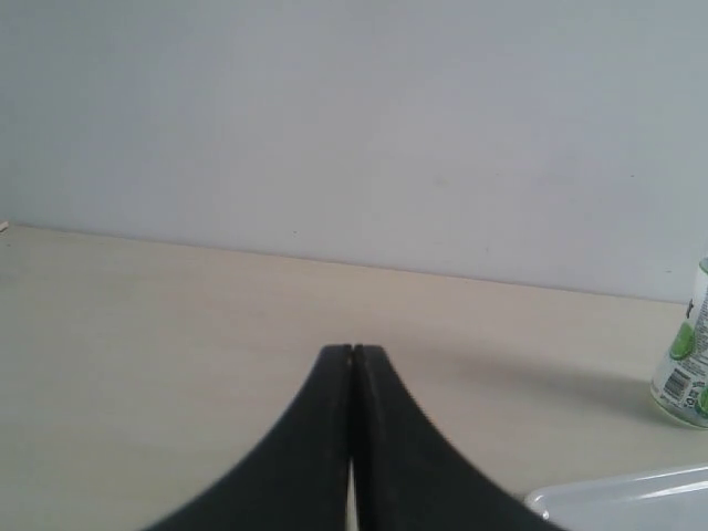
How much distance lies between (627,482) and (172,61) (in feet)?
1.95

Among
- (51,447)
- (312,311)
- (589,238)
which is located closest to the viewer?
(51,447)

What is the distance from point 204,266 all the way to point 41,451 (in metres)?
0.31

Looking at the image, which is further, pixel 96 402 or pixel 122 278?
pixel 122 278

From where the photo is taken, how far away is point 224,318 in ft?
1.83

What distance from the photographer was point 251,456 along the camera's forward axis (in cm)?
7.5

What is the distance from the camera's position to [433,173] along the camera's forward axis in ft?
2.20

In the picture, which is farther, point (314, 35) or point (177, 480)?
point (314, 35)

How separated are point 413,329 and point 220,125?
32.4cm

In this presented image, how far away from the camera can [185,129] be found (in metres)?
0.64

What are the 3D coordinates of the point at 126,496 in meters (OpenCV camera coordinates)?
(-0.144, 0.164, 0.354)

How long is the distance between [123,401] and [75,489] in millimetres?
85

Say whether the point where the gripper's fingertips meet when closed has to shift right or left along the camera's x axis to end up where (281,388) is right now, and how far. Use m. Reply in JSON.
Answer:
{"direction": "left", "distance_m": 0.061}

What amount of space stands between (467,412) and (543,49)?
40.9cm

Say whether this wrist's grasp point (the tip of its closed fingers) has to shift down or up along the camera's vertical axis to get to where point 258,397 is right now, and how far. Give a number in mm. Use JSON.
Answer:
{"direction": "down", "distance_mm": 98}

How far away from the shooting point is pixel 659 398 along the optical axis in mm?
516

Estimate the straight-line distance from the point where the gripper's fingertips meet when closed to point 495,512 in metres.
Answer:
0.06

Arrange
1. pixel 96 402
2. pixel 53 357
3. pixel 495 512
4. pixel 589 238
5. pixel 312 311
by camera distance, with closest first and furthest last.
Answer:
pixel 495 512, pixel 96 402, pixel 53 357, pixel 312 311, pixel 589 238

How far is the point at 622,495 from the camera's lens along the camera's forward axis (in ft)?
1.34

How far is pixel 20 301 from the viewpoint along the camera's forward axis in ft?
1.77

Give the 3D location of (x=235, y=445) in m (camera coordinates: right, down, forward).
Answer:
(-0.086, 0.150, 0.403)

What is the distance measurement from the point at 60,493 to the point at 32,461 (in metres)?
0.04

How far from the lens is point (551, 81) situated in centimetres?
63.3

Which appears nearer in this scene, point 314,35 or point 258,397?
point 258,397

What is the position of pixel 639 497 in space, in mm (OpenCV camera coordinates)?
(215, 190, 409)

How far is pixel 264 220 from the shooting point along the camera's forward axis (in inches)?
27.21

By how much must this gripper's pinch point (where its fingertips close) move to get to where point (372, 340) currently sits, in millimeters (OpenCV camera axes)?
(20, 69, 437)
